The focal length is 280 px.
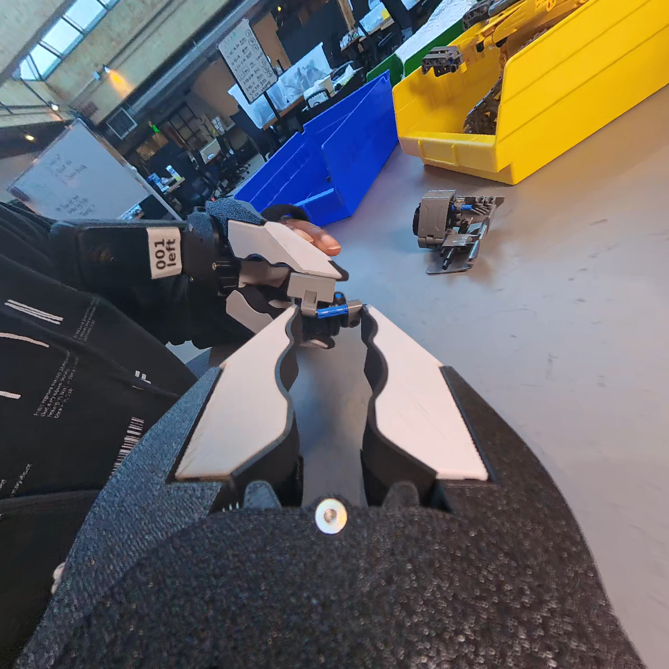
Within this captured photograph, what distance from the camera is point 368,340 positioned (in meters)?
0.12

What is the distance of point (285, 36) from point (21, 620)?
7.20 m

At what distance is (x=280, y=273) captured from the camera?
0.24 metres

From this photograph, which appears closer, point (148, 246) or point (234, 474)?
point (234, 474)

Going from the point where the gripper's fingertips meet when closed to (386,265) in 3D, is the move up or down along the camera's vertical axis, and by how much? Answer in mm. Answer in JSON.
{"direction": "up", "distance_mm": 60}

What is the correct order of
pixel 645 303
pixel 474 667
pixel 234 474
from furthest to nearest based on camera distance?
pixel 645 303, pixel 234 474, pixel 474 667

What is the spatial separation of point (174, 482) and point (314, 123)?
72.4cm

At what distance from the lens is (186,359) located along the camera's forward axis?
16.78 inches

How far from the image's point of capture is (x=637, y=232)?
182 millimetres

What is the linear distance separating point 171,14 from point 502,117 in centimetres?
751.6

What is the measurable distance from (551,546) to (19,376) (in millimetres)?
294

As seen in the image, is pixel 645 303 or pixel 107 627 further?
pixel 645 303

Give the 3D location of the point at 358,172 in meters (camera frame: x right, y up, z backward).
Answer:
(0.037, 0.250, -0.433)

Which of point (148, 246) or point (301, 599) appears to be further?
point (148, 246)

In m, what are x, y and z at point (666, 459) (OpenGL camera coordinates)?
(0.135, -0.051, -0.114)

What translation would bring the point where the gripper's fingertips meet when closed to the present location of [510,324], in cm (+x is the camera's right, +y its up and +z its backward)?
(11.7, -0.8, -3.4)

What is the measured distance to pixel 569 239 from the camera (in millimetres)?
205

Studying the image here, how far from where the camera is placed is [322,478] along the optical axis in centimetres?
18.6

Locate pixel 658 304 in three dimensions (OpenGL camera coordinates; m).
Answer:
(0.173, 0.016, -0.150)

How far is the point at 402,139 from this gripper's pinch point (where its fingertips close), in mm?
359

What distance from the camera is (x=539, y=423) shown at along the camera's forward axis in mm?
144

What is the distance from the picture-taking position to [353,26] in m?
4.91

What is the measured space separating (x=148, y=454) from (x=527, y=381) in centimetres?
18.0

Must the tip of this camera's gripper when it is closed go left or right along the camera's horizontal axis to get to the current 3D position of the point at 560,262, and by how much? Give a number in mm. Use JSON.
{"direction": "right", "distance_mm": 158}

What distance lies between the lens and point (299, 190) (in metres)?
0.60

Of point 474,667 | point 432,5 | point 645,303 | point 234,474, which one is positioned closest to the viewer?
point 474,667

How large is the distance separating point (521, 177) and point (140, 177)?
9.748ft
